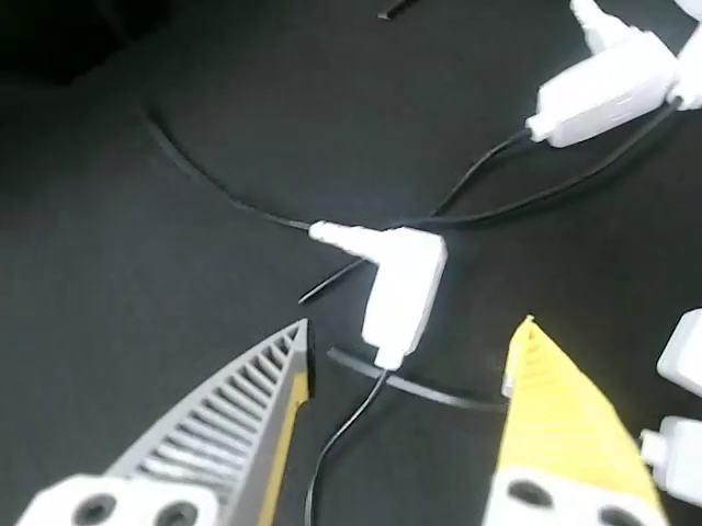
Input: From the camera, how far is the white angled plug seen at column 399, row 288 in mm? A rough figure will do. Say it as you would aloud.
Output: One hundred eighty-five millimetres
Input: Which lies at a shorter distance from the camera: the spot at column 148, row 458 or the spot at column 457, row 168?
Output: The spot at column 148, row 458
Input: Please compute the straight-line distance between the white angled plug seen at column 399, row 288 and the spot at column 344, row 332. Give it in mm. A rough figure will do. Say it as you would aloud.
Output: Forty-two millimetres
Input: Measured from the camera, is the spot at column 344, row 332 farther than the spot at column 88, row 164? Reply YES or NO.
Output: NO
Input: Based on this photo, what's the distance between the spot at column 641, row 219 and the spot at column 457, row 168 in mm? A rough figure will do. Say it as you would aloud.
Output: Seventy-six millimetres
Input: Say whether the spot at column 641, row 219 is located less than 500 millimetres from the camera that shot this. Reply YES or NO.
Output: YES
